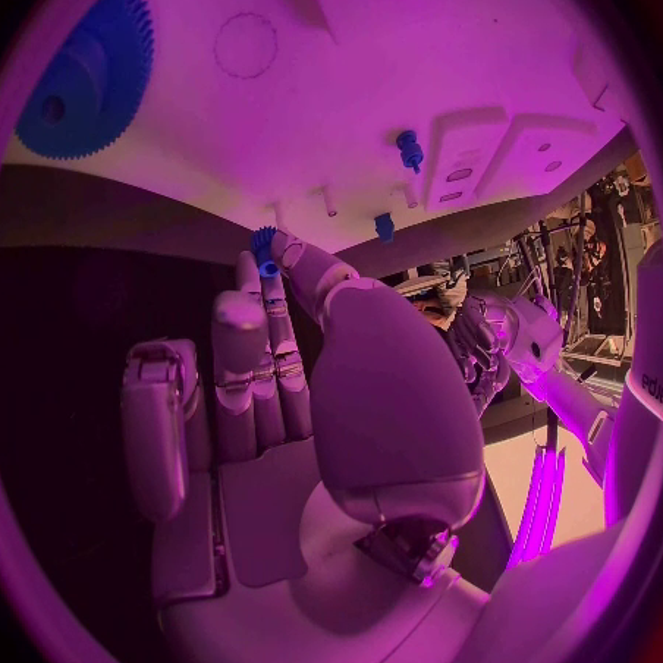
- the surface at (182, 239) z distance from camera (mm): 144
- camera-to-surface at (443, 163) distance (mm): 114
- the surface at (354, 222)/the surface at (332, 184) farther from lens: surface at (354, 222)
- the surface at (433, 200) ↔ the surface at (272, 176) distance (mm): 157
